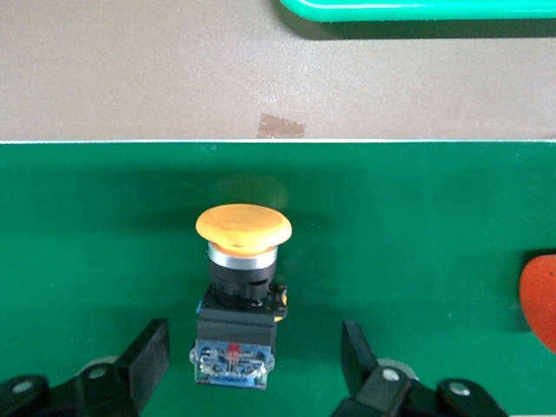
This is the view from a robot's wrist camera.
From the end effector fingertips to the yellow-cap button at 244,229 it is 6 centimeters.
